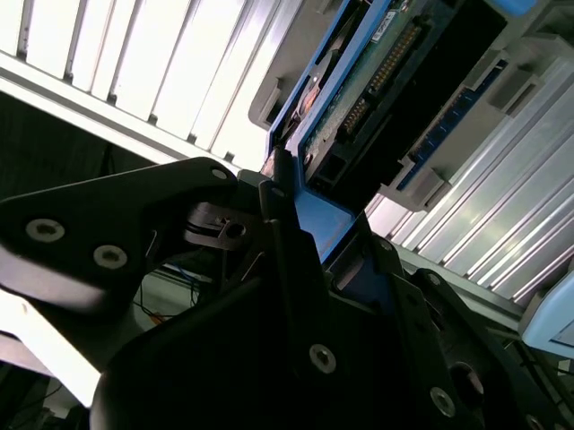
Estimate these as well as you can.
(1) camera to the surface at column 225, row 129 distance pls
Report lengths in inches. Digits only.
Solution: 13.4
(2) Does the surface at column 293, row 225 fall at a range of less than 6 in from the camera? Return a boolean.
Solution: true
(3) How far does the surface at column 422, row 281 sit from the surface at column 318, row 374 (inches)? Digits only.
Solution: 2.8
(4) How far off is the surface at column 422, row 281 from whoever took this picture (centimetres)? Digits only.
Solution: 12.2
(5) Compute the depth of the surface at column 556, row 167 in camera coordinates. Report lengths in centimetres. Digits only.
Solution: 35.6
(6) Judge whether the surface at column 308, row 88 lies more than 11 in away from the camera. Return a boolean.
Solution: false
